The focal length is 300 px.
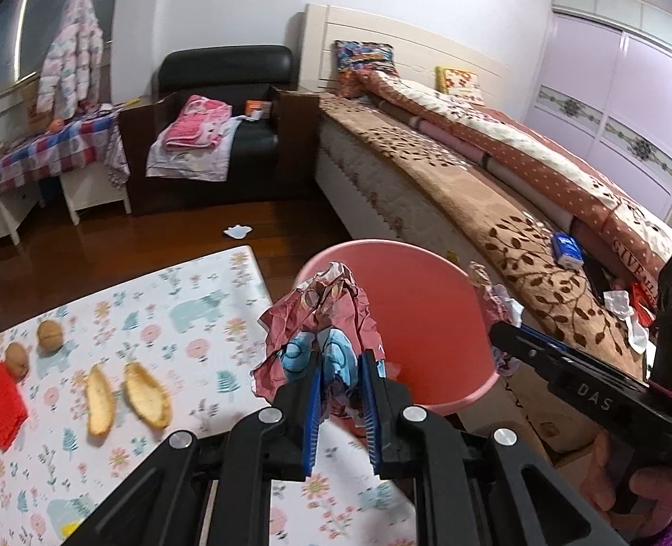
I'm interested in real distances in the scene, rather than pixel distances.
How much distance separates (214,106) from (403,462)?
154.9 centimetres

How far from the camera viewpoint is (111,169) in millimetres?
984

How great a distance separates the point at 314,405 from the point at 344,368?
27 millimetres

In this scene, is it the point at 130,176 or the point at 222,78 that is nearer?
the point at 130,176

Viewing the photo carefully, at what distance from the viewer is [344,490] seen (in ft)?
0.57

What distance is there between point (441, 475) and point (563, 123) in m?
3.14

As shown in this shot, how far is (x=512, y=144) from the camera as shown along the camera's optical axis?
2.055 ft

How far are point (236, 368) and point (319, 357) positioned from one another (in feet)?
0.54

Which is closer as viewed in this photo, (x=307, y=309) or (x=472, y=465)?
(x=472, y=465)

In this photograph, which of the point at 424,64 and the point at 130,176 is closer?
the point at 130,176

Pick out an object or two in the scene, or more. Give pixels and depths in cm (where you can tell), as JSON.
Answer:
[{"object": "round pink plastic bin", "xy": [423, 324], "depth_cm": 38.9}, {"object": "crumpled red-and-blue paper wrapper", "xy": [319, 331]}]

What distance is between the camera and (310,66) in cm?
146.8

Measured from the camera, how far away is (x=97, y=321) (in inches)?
9.52

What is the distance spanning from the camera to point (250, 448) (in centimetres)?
6.3

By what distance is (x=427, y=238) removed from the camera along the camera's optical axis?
2.204ft

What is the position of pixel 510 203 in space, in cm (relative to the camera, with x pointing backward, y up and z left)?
(-57.6, 16.2, -39.5)

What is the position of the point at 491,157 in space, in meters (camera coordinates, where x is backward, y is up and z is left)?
(-0.714, 0.336, -0.441)

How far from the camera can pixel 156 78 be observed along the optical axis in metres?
1.23
